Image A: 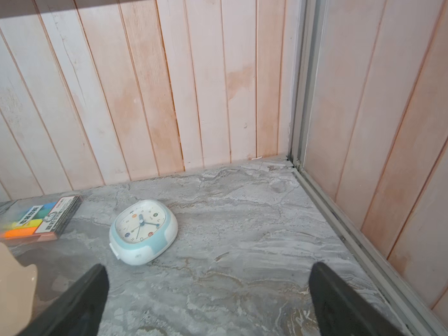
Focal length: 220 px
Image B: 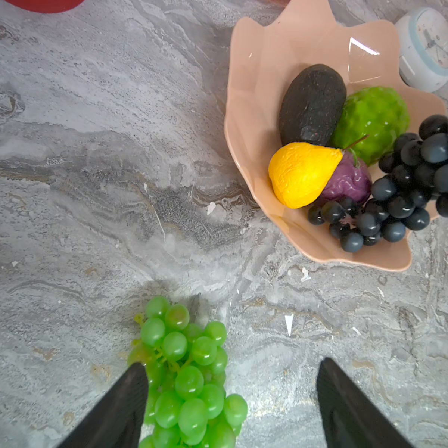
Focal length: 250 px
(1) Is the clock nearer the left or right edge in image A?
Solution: Left
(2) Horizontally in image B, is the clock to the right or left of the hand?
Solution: Right
